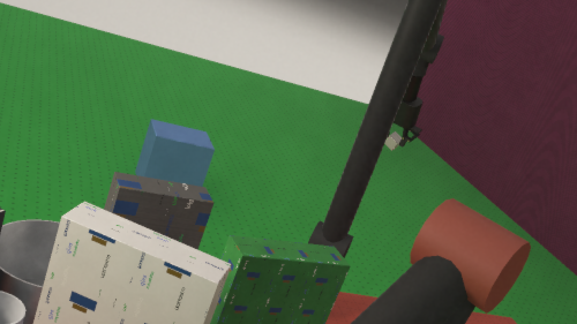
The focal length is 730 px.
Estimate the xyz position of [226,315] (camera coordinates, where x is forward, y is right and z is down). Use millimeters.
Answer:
(980, -83, 207)

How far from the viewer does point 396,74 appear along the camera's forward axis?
1.21 metres

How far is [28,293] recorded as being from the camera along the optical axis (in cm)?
102.6

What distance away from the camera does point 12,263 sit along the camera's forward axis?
1.19 meters

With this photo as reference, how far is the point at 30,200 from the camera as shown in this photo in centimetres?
278.7

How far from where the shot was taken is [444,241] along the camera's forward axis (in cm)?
75.0

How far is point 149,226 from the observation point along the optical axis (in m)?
1.27

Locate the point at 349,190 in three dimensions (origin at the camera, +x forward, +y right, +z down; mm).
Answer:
(1329, 110, 53)

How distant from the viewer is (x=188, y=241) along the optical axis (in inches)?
51.59

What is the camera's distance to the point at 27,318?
1041mm

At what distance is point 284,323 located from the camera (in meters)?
1.03
